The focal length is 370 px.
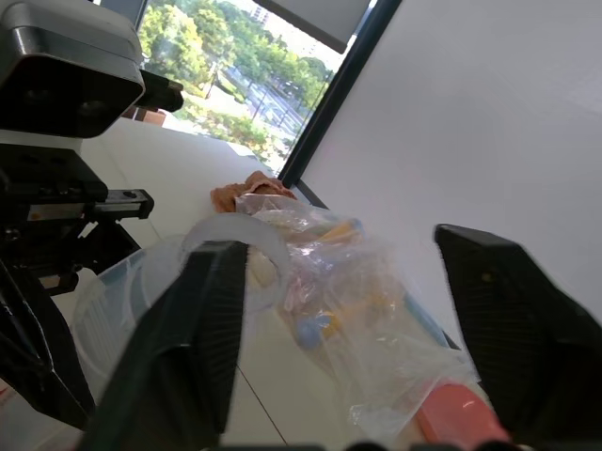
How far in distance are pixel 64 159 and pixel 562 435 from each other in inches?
7.04

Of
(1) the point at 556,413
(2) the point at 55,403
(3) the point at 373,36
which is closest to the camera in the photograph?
(1) the point at 556,413

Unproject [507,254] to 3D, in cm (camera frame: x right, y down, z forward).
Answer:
(4.3, 0.6, 7.5)

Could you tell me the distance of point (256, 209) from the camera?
0.541 meters

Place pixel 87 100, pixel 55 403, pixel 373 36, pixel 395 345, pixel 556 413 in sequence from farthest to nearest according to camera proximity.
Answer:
pixel 373 36, pixel 395 345, pixel 87 100, pixel 55 403, pixel 556 413

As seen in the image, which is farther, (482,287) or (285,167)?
(285,167)

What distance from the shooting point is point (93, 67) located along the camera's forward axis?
4.57 inches

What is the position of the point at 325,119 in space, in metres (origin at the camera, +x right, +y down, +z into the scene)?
(0.071, -0.253, 0.890)

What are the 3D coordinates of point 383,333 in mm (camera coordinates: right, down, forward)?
(108, 133, 463)

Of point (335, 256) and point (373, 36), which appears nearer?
point (335, 256)

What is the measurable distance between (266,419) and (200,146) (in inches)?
25.22

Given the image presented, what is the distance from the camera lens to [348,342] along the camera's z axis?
1.418 ft

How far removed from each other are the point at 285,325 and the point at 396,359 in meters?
0.133

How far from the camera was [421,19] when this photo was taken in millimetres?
772

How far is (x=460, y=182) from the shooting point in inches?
26.30

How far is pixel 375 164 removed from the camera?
0.800 metres

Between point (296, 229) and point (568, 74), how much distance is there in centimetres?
48.6

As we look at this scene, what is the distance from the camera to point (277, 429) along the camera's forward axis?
328mm

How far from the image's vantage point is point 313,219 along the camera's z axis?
58.1cm

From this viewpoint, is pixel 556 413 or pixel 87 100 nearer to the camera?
pixel 556 413

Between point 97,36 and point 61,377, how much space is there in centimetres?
10.4

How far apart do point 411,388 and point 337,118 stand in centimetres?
64.3

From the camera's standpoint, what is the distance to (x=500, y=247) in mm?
77
